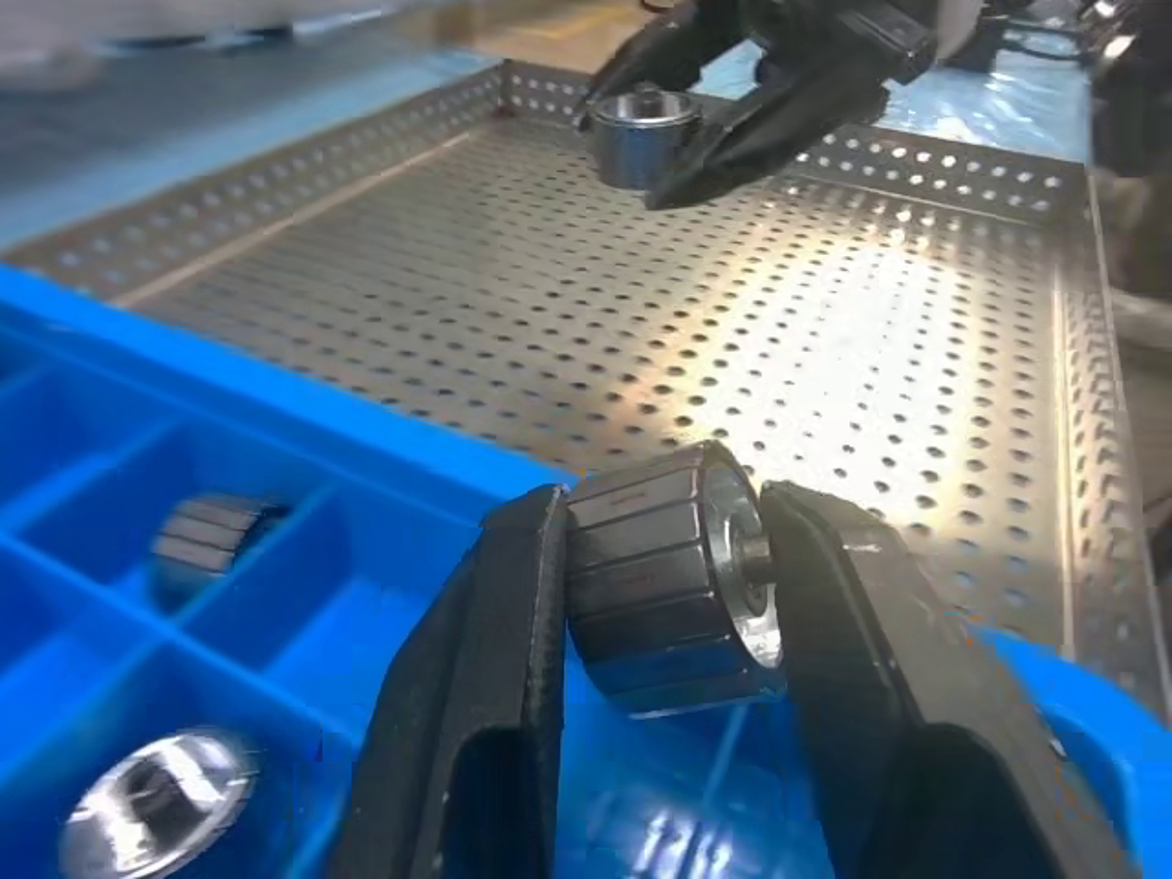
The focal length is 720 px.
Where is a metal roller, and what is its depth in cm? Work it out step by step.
Position in the image: (669, 566)
Opposite edges: (647, 464), (691, 707)
Size in the image = sqrt((691 - 647)^2 + (707 - 464)^2) = 247 px
True size: about 3.2 cm
Distance from the camera = focal length * true size / size in the image = 720 * 3.2 / 247 = 9.3 cm
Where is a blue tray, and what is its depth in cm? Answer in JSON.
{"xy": [209, 403], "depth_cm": 18.9}
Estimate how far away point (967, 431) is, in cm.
28.0
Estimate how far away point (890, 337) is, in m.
0.332
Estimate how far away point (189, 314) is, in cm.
31.3
